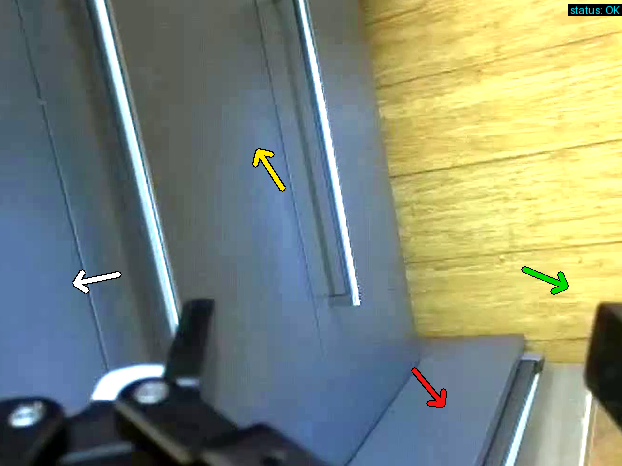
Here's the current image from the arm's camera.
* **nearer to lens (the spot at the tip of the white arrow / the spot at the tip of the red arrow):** the spot at the tip of the white arrow
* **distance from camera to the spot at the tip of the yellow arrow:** 64.5 centimetres
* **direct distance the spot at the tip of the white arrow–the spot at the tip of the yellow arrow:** 27.3 centimetres
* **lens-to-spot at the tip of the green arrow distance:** 100.6 centimetres
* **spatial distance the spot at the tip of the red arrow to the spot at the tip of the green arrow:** 28.8 centimetres
